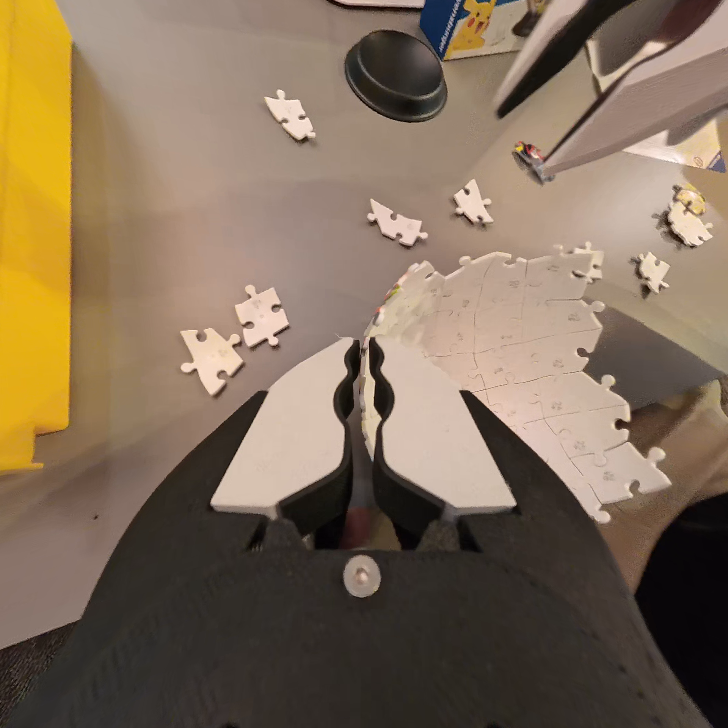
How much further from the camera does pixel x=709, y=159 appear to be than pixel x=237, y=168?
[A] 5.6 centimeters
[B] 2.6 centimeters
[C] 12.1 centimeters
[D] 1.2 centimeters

C

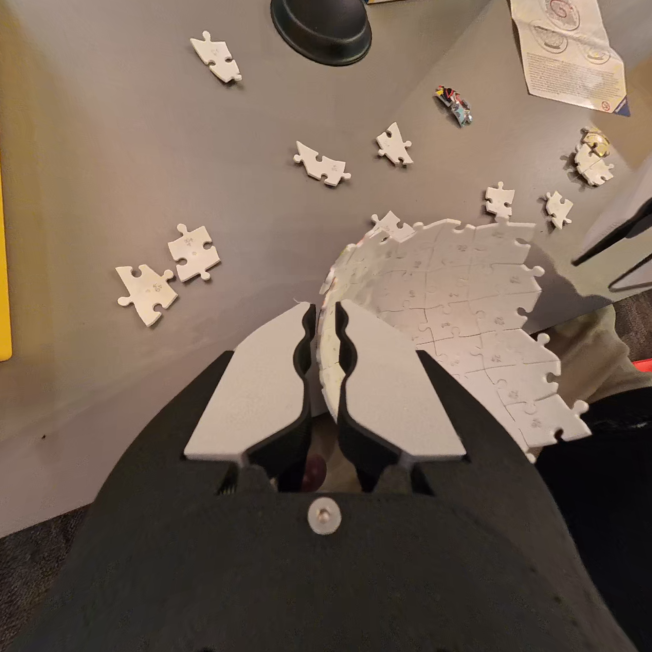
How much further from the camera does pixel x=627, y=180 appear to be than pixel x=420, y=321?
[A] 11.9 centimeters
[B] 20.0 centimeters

A

